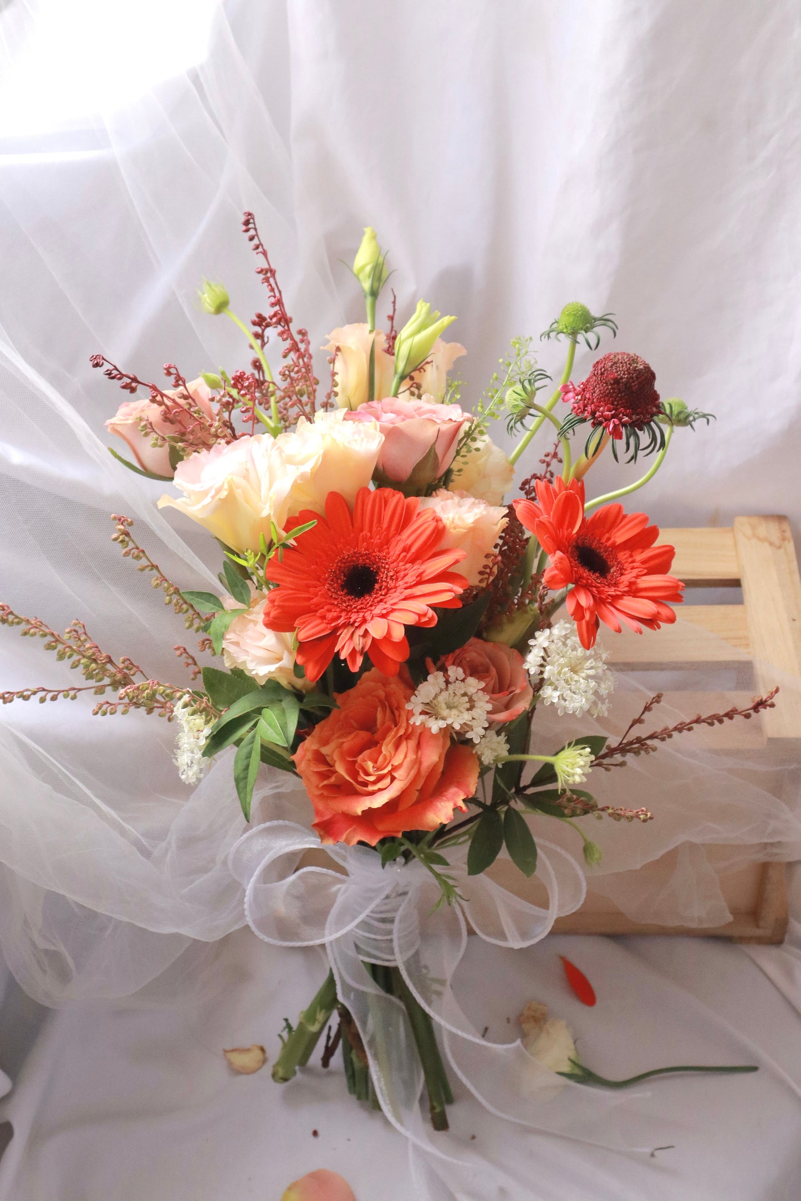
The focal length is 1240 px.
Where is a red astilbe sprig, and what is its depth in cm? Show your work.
Position in the image: (293, 342)
Endpoints: (248, 213), (310, 419)
Span in pixels = sqrt((310 - 248)^2 + (419 - 213)^2) = 215 px
Actual span ≈ 10.5 cm
Distance from the camera = focal length * actual span / span in pixels = 1240 * 10.5 / 215 = 60.6 cm
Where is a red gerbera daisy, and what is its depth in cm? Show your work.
Position in the image: (363, 581)
Endpoints: (281, 630), (439, 521)
Span in pixels = sqrt((439 - 281)^2 + (630 - 521)^2) = 192 px
Actual span ≈ 8.1 cm
Distance from the camera = focal length * actual span / span in pixels = 1240 * 8.1 / 192 = 52.3 cm
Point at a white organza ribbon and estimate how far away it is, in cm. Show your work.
Position in the image: (423, 962)
Endpoints: (261, 825), (625, 1142)
Span in pixels = sqrt((625 - 261)^2 + (1142 - 825)^2) = 483 px
Actual span ≈ 27.4 cm
Distance from the camera = focal length * actual span / span in pixels = 1240 * 27.4 / 483 = 70.3 cm
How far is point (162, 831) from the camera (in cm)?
73.0
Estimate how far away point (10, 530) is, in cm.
66.2
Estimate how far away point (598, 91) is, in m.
0.756
